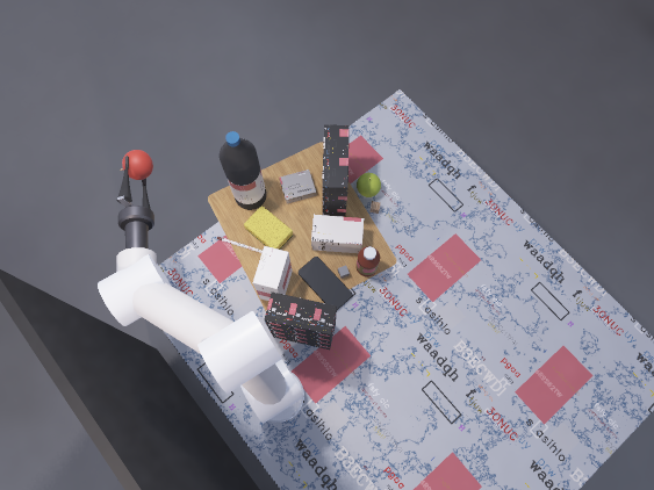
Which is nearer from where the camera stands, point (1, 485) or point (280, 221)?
point (280, 221)

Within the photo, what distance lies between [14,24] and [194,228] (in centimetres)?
130.1

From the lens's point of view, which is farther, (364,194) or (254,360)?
(364,194)

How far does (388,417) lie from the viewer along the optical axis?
4.336 feet

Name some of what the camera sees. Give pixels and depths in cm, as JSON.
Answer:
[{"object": "phone", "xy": [324, 282], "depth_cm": 142.2}, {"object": "box", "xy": [335, 170], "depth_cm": 131.1}]

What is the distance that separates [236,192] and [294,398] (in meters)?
0.54

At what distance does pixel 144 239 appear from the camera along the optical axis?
1.06 meters

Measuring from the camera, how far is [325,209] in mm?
1424

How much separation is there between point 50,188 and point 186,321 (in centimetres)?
158.1

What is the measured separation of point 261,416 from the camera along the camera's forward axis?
1138 mm

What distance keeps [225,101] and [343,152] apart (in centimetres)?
117.1

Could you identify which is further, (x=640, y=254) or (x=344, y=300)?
(x=640, y=254)

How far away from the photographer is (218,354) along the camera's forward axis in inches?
33.64

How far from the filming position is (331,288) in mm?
1417

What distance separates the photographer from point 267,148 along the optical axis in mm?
2257

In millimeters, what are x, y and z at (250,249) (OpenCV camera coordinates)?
(-203, 11, 1455)

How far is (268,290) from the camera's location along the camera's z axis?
1.30 m

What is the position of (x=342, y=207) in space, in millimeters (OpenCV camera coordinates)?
(39, -97, 1406)
